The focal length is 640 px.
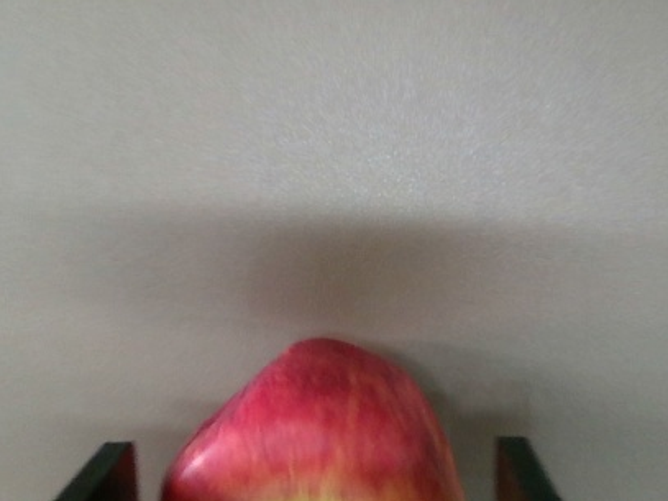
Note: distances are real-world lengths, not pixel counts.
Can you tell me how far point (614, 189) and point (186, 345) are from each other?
132mm

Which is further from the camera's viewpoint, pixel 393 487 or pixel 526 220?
pixel 526 220

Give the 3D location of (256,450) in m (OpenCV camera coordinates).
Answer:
(-0.015, 0.038, 0.124)

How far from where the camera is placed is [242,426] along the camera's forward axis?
0.127m

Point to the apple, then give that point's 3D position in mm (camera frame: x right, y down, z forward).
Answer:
(315, 480), at (-3, 43, 122)

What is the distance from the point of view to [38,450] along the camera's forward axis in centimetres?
19.6

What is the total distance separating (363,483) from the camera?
0.121 metres

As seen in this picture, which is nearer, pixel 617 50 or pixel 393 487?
pixel 393 487

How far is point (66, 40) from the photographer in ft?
0.608

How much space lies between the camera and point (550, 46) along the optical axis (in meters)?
0.175

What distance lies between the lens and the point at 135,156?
186 millimetres

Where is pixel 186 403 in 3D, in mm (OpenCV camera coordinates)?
(-43, 45, 191)

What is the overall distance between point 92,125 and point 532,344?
14.3 centimetres

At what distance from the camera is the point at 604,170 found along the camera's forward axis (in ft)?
0.579

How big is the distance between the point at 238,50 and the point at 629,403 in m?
0.152

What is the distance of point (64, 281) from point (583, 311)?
0.151 meters

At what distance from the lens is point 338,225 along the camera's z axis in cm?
18.4

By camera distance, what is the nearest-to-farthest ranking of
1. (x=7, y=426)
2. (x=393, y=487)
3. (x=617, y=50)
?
(x=393, y=487)
(x=617, y=50)
(x=7, y=426)
